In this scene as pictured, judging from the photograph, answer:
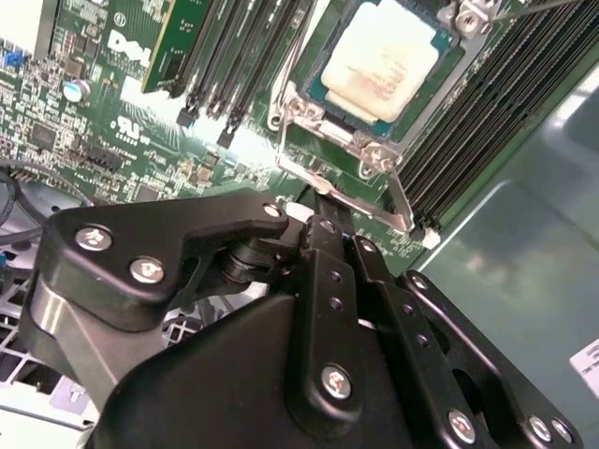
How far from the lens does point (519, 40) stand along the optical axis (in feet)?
0.550

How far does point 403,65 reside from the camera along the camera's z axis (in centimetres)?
16.7

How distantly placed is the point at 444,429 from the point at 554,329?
10.8cm

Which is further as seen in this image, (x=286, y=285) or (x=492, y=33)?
(x=492, y=33)

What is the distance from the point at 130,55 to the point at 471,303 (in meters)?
0.203

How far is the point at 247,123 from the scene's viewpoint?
0.618 feet

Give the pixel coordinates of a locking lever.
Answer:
(370, 207)

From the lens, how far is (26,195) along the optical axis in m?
0.217

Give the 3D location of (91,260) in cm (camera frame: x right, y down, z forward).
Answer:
(-3.6, 0.7, 6.4)

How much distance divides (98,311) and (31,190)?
0.200m

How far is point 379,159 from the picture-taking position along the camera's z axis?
195 mm

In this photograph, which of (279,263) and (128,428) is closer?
(128,428)

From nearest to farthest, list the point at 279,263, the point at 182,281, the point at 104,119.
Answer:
the point at 182,281
the point at 279,263
the point at 104,119

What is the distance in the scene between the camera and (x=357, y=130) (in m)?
0.187

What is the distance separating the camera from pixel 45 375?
191mm

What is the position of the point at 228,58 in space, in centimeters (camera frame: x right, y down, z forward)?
(-3.2, -7.6, 17.0)

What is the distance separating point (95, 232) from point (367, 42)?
5.53 inches

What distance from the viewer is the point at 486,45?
0.169 meters

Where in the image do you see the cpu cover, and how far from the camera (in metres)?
(298,110), 0.179 metres
